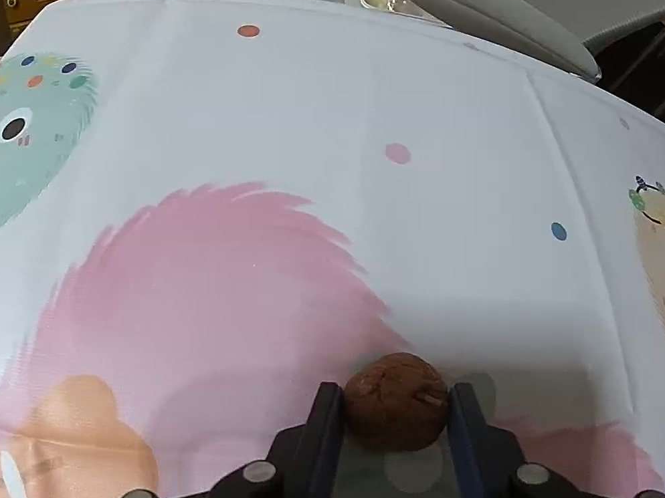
<question>Is the brown wrinkled round fruit at (x=397, y=399)'s width bigger than 7 centimetres? Return a boolean.</question>
<answer>false</answer>
<question>How much distance separates the camera from the brown wrinkled round fruit at (x=397, y=399)?</question>
<answer>11.1 centimetres</answer>
